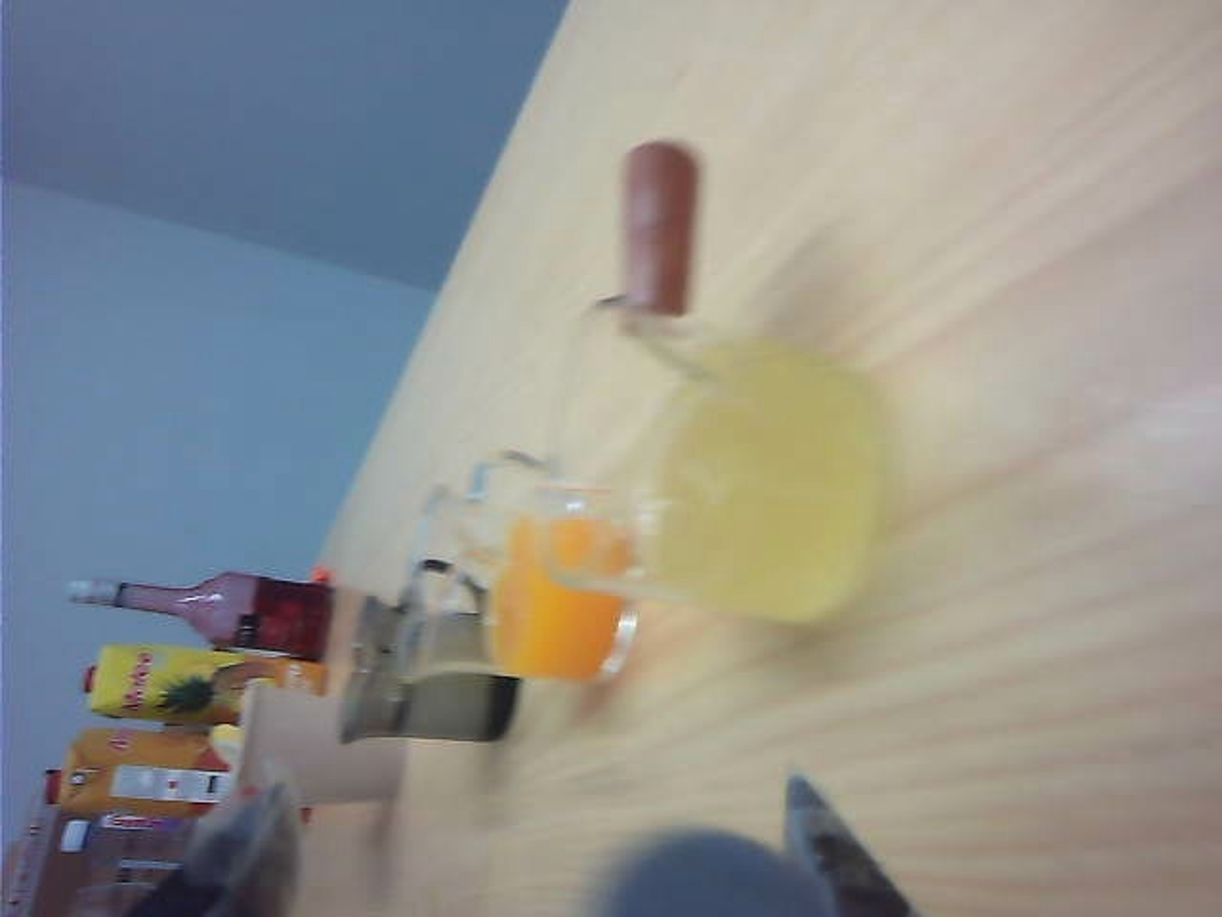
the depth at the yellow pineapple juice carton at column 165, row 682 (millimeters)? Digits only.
933
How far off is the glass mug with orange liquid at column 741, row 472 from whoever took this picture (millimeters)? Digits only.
160
